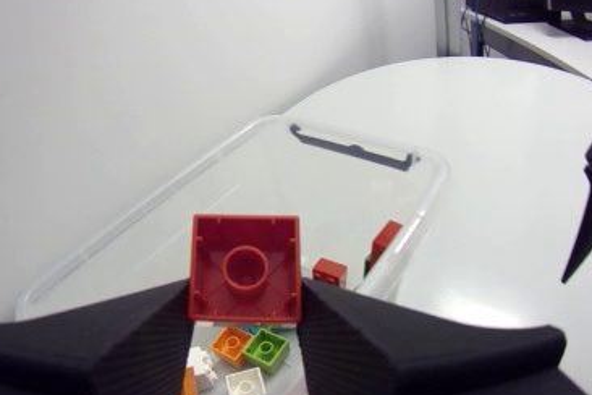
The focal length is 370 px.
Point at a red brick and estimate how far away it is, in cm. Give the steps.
Location: (245, 267)
Edge pixels: (190, 269), (298, 269)
Span in the image = 298 - 190 = 108 px
True span ≈ 3.1 cm
Depth = focal length · true span / span in the image = 370 · 3.1 / 108 = 10.6 cm
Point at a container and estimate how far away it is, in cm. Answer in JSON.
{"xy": [364, 154], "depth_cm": 28.9}
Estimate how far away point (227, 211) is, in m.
0.330
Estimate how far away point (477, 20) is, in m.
1.056
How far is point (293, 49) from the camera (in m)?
0.736
